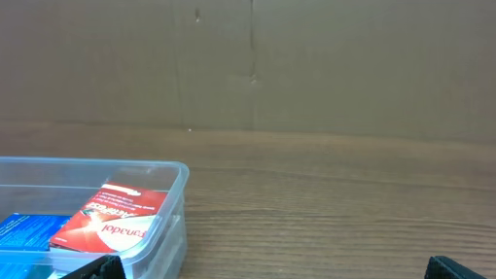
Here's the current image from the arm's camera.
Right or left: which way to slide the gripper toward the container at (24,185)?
Confirmed: left.
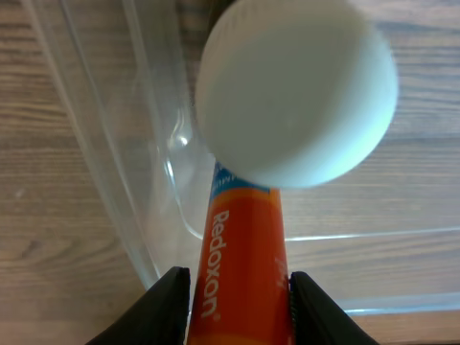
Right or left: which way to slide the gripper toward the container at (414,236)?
Confirmed: right.
